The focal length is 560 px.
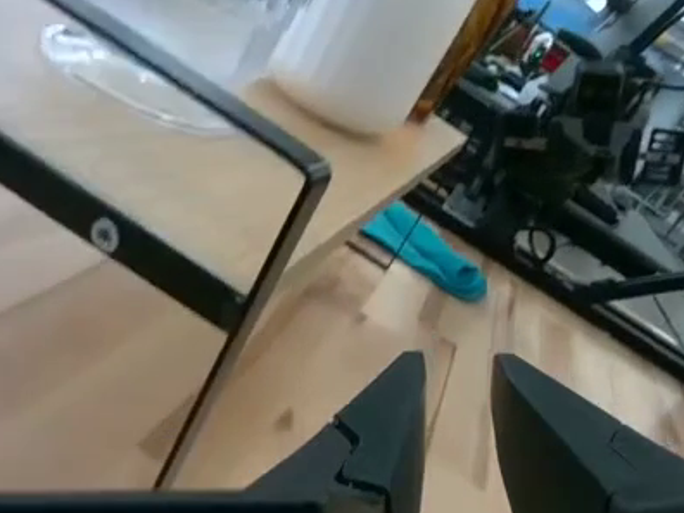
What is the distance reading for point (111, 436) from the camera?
218 millimetres

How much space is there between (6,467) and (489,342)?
1.254ft

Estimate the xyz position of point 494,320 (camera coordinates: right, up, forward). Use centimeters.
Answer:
(15.0, -6.3, 53.4)

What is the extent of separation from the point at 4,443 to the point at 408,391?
0.17 m

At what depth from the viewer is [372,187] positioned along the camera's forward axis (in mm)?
257

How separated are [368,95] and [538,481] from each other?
23.9 centimetres

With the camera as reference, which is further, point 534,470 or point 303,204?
point 303,204

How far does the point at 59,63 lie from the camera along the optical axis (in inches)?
7.11

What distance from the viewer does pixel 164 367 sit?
0.832 feet

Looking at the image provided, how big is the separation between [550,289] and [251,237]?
61.6 cm

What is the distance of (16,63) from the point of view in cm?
16.9

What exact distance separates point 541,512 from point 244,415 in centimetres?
22.4

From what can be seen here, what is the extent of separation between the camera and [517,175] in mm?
729

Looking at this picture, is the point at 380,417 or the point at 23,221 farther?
the point at 23,221

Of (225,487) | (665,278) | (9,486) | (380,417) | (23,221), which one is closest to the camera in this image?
(380,417)

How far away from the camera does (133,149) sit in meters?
0.16

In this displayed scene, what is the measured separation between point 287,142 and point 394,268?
410mm

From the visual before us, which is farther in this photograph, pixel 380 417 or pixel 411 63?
pixel 411 63

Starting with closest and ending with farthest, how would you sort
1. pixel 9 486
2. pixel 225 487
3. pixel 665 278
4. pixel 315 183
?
pixel 315 183
pixel 9 486
pixel 225 487
pixel 665 278

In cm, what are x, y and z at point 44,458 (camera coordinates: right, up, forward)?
(-10.2, -7.0, 20.2)

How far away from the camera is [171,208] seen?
147mm

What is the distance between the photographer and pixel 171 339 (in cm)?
26.8

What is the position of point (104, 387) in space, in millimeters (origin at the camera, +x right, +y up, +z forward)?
(-94, -53, 234)
